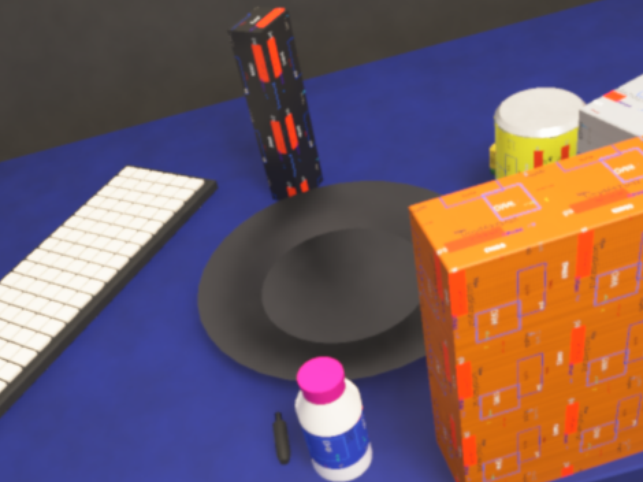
Q: How much more depth does the plate at (319,282) have than the bottle at (333,421)? A rough figure will do. Don't use digits.
A: two hundred two millimetres
Q: Need to know if the keyboard at (10,336) is further from the camera than the plug at (281,440).
A: yes
Q: How far is the point at (515,470) from me, looking through this camera? A rough figure will do. Don't use digits.
A: four hundred eighty millimetres
Q: Nearer to camera: the point at (301,182), or the point at (587,363)?
A: the point at (587,363)
Q: Has the point at (335,273) got more than 1000 millimetres of space between it and the camera?
A: no
Q: For the log: distance between the plug at (281,440) and the bottle at (333,421)? A rough figure will do. Don't use digits.
A: seventy-nine millimetres
Q: In terms of distance from the camera, does the point at (270,207) exceed the point at (352,374)?
A: yes
Q: How far off is the point at (127,341) from whoever took this picture? A rough figure will do. Don't use digits.
A: six hundred seventy-eight millimetres
